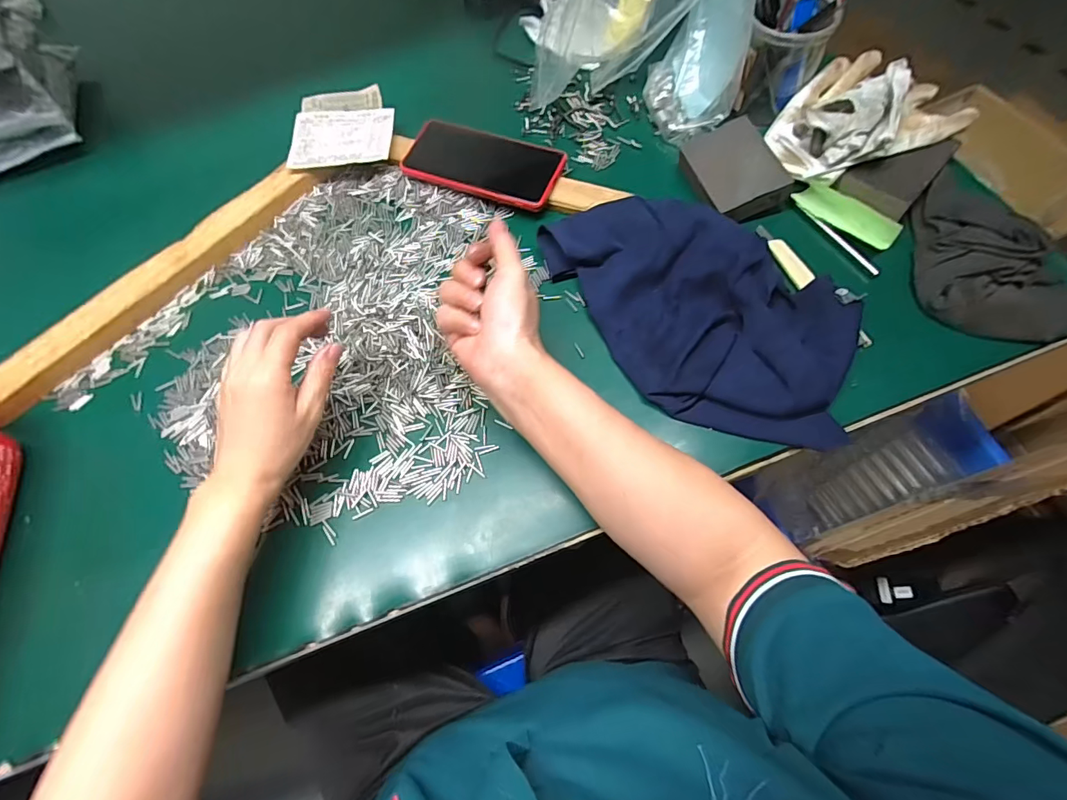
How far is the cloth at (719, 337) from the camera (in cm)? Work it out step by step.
Opposite edges: (537, 237), (844, 432)
Actual span ≈ 32.0 cm
Span in the image = sqrt((844 - 537)^2 + (432 - 237)^2) = 364 px
Focal length ≈ 470 px
Distance = focal length * actual span / span in the image = 470 * 32.0 / 364 = 41.3 cm
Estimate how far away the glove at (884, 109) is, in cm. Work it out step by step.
Opposite edges: (793, 176), (976, 108)
Actual span ≈ 19.0 cm
Span in the image = sqrt((976 - 793)^2 + (176 - 108)^2) = 195 px
Distance = focal length * actual span / span in the image = 470 * 19.0 / 195 = 45.8 cm
